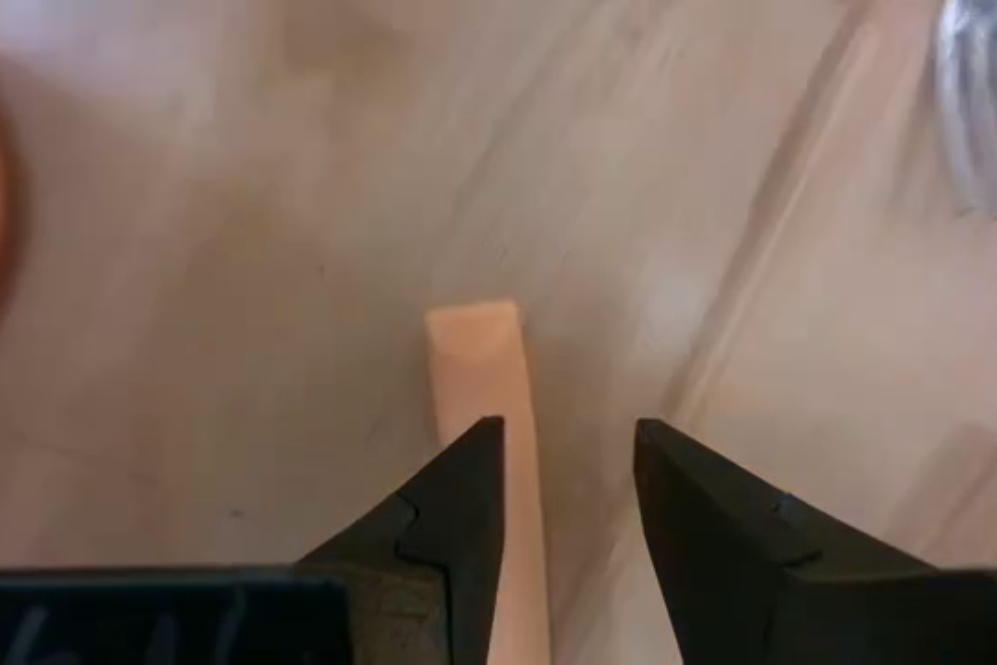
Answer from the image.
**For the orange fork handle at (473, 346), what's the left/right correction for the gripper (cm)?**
1.9 centimeters left.

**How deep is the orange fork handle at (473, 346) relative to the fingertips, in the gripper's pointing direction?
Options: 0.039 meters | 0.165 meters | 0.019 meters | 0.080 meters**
0.019 meters

